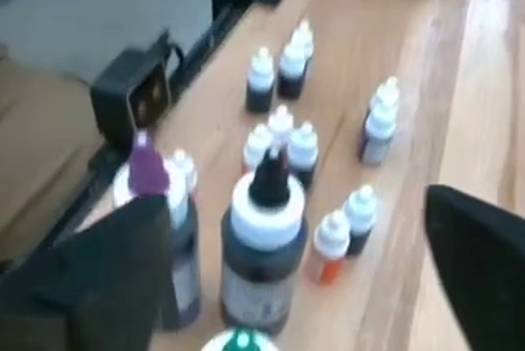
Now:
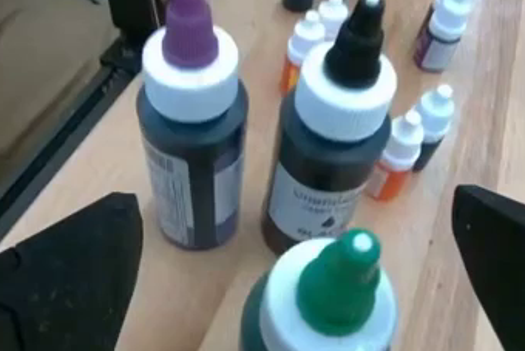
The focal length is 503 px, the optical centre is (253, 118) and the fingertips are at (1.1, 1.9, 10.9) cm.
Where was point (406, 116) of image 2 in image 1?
[335, 215]
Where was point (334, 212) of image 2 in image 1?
[270, 301]
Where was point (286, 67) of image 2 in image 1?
[242, 169]
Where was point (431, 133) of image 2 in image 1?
[359, 227]
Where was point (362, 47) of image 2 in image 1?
[274, 182]
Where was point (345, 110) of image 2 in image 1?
[264, 228]
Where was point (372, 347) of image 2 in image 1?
out of view
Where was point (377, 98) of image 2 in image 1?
[289, 217]
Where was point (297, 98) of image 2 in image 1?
[231, 215]
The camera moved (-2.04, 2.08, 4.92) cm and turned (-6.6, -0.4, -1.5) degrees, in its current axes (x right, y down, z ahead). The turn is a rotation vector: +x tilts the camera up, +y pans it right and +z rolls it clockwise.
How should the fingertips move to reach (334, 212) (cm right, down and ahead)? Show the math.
Match in image 1: (270, 301)
Lens distortion: small
Corrected for the turn = (270, 301) rotated by (6.6, 0.4, 1.5) degrees = (269, 238)
Parallax in x = 269 - 334 = -65 px
Pixels from centre = 269 - 253 = 16 px
Depth = (focal length * move right - pixels from centre * move ahead) / parallax = (503 * (-2.04) - 16 * 4.92) / (-65) = (-1026.12 - 78.72) / (-65) = -1104.84 / (-65) = 17.0 cm
Right of the camera = (x - centre x) * depth / focal length = (334 - 253) * 17.0 / 503 = 2.7 cm
Down from the camera = (y - centre y) * depth / focal length = (212 - 118) * 17.0 / 503 = 3.2 cm
From the fingertips = (right, down, depth) - fingertips = (2.7, 3.2, 17.0) - (1.1, 1.9, 10.9) = (1.6, 1.3, 6.1) cm
Between the fingers? no
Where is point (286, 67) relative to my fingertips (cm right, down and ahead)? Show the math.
Match in image 1: (242, 169)
Lens distortion: small
Corrected for the turn = (242, 169) rotated by (6.6, 0.4, 1.5) degrees = (245, 111)
Parallax in y = 111 - 67 = 44 px
Pixels from centre = 111 - 118 = -7 px
Depth = (focal length * move down - pixels from centre * move ahead) / parallax = (503 * 2.08 - (-7) * 4.92) / 44 = (1046.24 - (-34.44)) / 44 = 1080.68 / 44 = 24.6 cm
Right of the camera = (x - centre x) * depth / focal length = (286 - 253) * 24.6 / 503 = 1.6 cm
Down from the camera = (y - centre y) * depth / focal length = (67 - 118) * 24.6 / 503 = -2.5 cm
From the fingertips = (right, down, depth) - fingertips = (1.6, -2.5, 24.6) - (1.1, 1.9, 10.9) = (0.5, -4.4, 13.7) cm
Between the fingers? no
